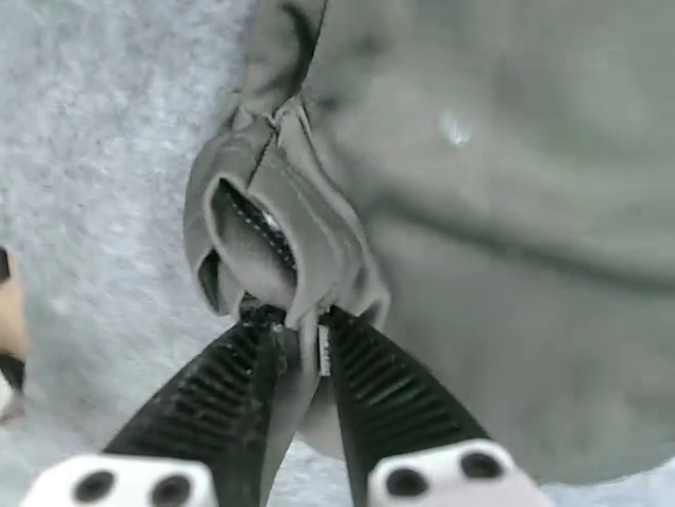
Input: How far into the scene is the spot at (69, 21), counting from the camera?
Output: 13.1cm.
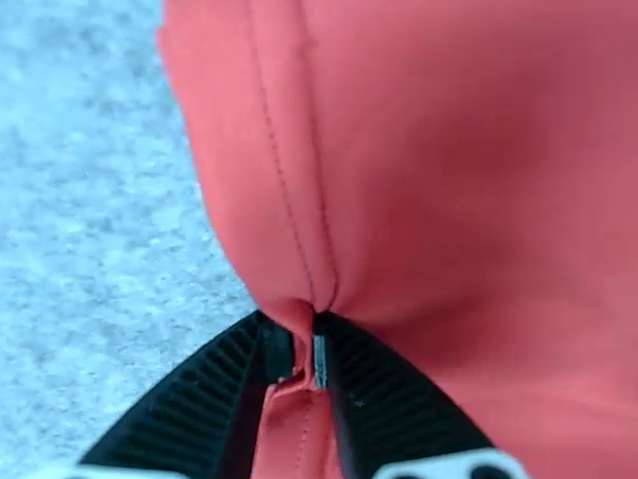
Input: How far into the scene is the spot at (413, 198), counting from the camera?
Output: 11.9cm.
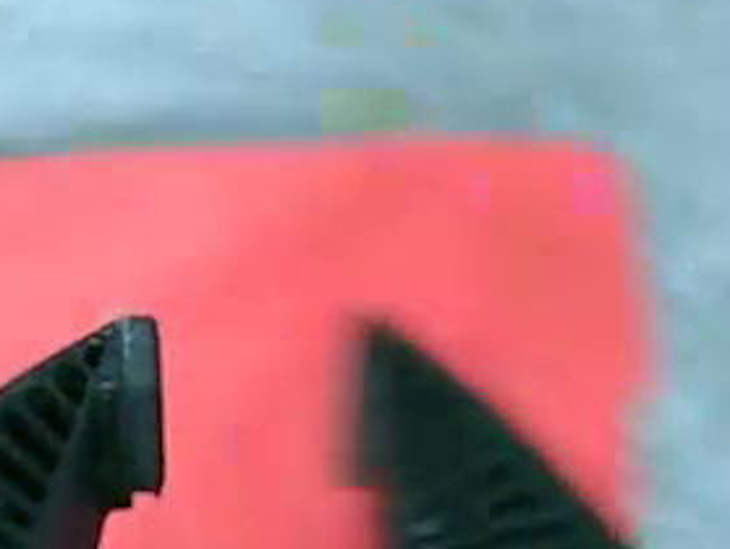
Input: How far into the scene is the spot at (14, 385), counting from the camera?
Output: 11.7cm.
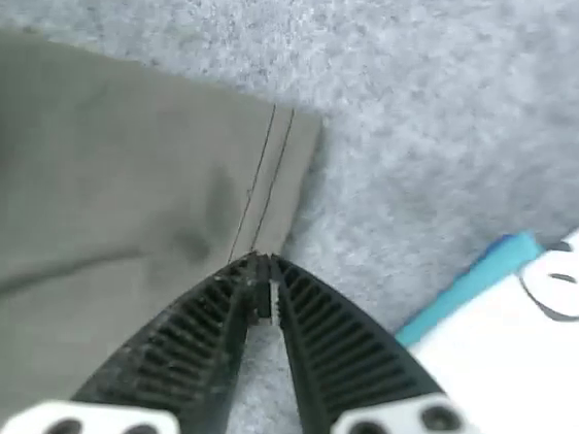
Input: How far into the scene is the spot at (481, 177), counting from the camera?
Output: 19.3cm.
